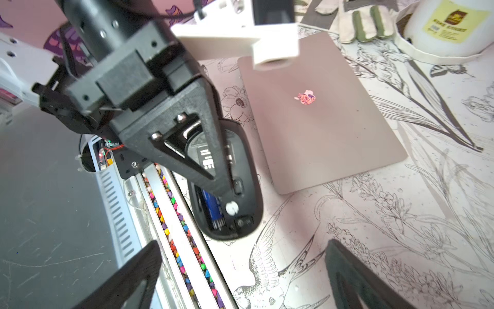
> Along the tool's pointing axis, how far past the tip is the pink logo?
29.6 centimetres
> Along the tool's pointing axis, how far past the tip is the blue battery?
5.2 centimetres
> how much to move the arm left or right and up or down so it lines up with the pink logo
12.8 centimetres to the right; 2.1 centimetres up
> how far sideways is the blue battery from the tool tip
2.7 centimetres to the left
